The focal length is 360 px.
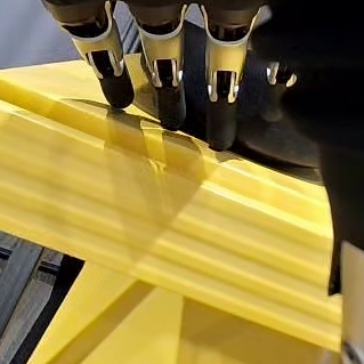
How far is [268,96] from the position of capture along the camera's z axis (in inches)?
7.09

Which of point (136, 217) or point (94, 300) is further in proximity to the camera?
point (94, 300)

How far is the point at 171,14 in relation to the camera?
0.421 ft

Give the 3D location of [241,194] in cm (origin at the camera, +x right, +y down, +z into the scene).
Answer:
(2.1, 0.5, 12.4)

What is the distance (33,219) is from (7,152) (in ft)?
0.08

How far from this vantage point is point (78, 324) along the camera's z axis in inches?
16.82

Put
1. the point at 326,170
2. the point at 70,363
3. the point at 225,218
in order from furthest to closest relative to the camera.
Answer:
the point at 70,363
the point at 225,218
the point at 326,170

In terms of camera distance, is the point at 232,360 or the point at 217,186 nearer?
the point at 217,186

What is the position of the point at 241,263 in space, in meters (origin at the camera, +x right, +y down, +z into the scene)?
(0.021, 0.029, 0.127)

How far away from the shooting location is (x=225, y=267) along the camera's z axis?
0.418 feet

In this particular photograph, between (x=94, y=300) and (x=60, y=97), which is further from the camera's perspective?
(x=94, y=300)

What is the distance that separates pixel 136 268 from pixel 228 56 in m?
0.09

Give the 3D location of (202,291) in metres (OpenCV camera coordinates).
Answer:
(0.008, 0.041, 0.131)

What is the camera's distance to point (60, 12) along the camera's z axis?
0.354 feet

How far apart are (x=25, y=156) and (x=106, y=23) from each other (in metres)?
0.05

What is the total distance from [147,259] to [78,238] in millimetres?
27

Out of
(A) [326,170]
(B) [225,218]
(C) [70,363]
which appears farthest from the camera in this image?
(C) [70,363]

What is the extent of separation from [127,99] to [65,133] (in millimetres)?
46

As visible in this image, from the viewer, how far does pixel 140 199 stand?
0.12m

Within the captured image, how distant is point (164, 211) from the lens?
12.4 cm

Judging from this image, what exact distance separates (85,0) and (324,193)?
0.10 metres

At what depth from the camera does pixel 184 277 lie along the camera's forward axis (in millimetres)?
130

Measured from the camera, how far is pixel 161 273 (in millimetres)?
130
